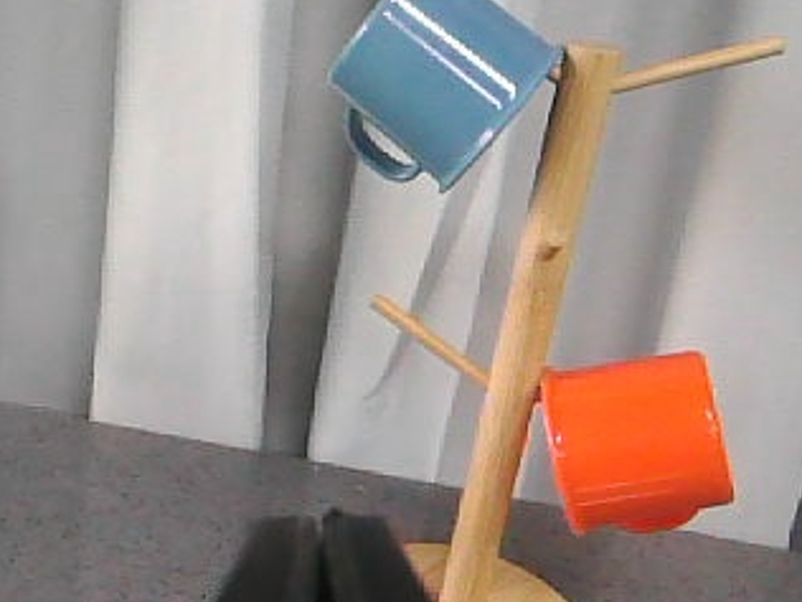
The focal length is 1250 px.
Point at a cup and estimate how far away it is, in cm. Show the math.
Location: (442, 67)
Edge pixels: (360, 26), (496, 132)
Apparent span = sqrt((496 - 360)**2 + (132 - 26)**2) = 172 px
Physical span ~ 6.6 cm
Distance from the camera = focal length * physical span / apparent span = 1250 * 6.6 / 172 = 48.0 cm
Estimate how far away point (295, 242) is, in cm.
71.3
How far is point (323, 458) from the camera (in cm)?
73.9
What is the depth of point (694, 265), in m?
0.659
